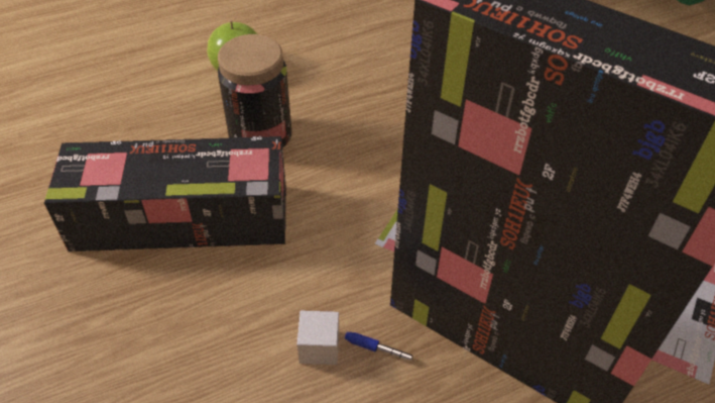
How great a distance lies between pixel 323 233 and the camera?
0.670 meters

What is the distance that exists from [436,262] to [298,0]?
0.496 m

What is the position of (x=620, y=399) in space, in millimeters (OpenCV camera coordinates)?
(185, 139, 510)

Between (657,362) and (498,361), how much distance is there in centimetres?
13.2

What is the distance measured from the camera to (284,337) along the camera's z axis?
0.599 m

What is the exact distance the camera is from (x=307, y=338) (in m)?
0.563

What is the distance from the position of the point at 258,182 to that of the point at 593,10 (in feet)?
1.065

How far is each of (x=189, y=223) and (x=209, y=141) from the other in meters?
0.076

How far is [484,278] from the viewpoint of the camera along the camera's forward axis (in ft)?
1.687

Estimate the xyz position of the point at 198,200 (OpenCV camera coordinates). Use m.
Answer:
(-0.134, -0.001, 0.609)

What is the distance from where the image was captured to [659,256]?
40.5cm

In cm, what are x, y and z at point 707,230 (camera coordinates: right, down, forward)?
(18.0, 1.5, 37.4)

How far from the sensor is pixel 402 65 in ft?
2.727

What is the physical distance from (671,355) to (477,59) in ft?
1.123

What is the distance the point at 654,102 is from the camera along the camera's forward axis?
345mm

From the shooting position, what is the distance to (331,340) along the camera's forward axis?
22.13 inches

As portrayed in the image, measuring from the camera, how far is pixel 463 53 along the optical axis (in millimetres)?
395
